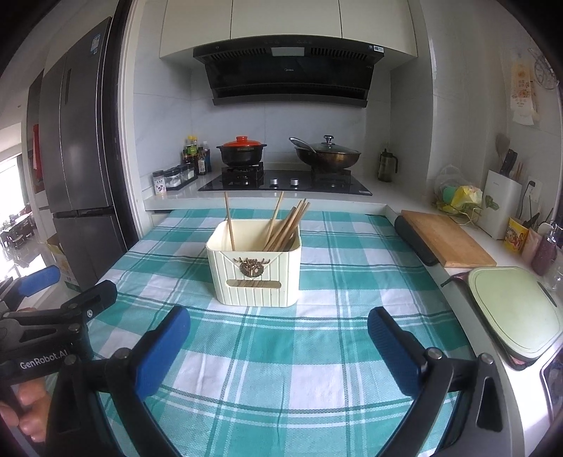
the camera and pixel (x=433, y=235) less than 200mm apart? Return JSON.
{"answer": false}
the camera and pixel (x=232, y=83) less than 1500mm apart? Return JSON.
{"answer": true}
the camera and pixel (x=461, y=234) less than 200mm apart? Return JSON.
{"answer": false}
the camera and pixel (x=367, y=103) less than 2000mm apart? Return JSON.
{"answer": true}
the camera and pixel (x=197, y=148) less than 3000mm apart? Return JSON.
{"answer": true}
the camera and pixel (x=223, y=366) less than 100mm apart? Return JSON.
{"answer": false}
